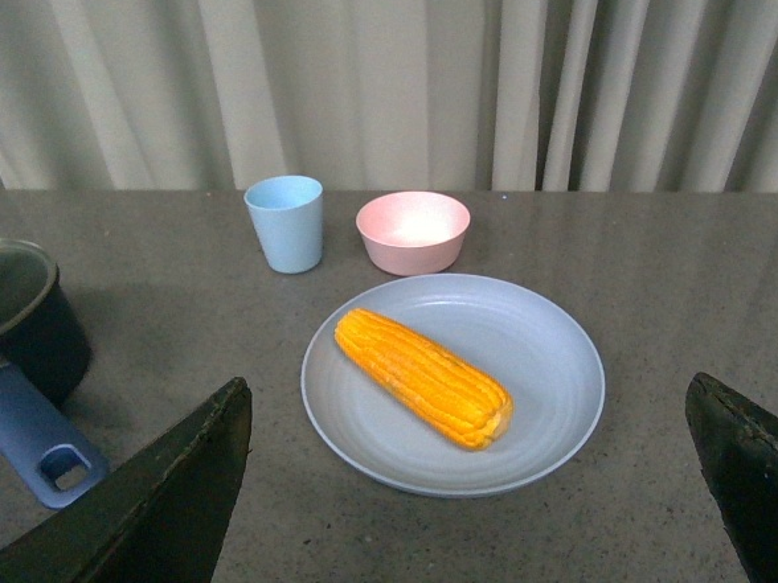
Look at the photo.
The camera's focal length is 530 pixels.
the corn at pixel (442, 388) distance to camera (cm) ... 36.0
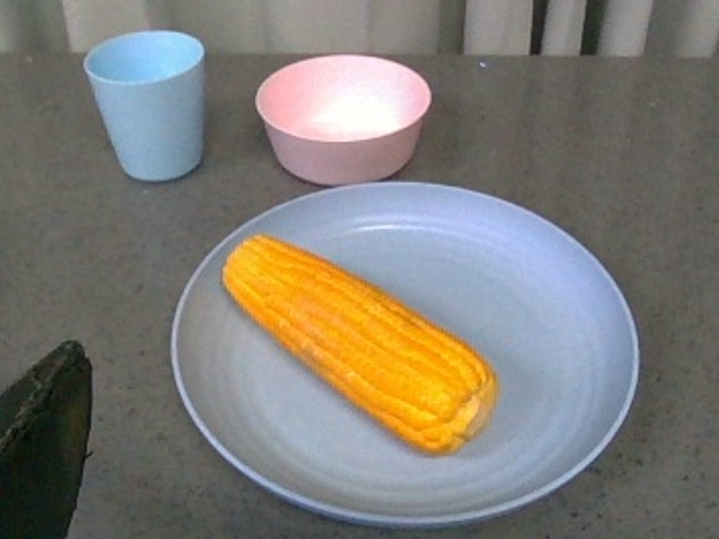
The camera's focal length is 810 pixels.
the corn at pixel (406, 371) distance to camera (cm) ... 35.1
